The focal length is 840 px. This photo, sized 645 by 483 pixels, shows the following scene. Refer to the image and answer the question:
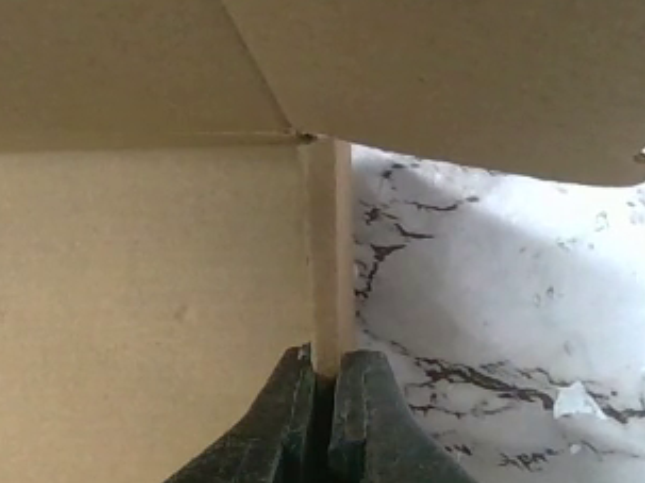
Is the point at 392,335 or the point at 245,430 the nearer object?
the point at 245,430

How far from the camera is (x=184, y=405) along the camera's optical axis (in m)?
0.18

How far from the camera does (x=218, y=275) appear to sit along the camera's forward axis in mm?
175

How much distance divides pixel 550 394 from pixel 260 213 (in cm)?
7.3

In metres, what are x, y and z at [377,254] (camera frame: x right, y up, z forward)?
(0.013, -0.003, 0.191)

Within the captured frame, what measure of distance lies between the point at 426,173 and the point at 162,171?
58mm

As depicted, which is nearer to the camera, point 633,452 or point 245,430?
point 245,430

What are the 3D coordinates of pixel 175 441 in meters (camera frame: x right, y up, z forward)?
(-0.032, -0.044, 0.185)

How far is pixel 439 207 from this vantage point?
18.7 centimetres

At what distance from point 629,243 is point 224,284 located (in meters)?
0.09

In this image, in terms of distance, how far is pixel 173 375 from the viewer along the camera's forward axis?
18.2 centimetres

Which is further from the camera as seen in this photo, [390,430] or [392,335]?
[392,335]

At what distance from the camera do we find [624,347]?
6.81 inches

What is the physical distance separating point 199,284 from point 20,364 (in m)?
0.04

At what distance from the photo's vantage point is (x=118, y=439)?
18.7cm

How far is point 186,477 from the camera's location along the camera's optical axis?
0.293ft

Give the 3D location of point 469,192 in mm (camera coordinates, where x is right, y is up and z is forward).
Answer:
(33, 11, 185)

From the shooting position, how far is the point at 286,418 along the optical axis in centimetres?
10.7

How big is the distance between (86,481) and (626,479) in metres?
0.12

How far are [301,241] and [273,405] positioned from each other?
6.3 cm

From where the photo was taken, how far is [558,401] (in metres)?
0.18
